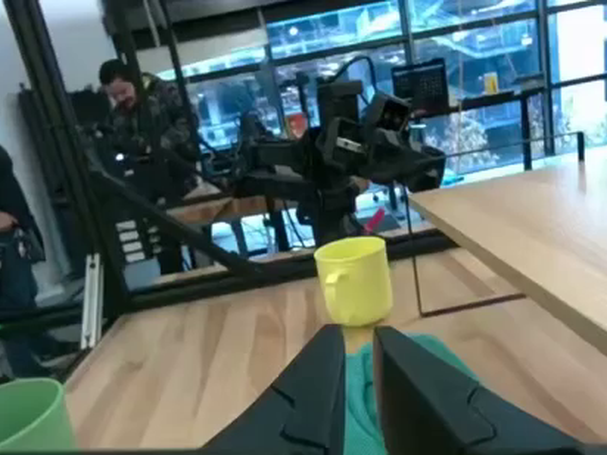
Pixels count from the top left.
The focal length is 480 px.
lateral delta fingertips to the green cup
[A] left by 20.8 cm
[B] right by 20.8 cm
A
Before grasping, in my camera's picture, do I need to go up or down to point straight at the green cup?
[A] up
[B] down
B
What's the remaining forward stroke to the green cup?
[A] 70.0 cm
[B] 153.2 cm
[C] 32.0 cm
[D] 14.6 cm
D
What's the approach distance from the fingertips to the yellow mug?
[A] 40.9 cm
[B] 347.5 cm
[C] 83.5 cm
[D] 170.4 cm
A
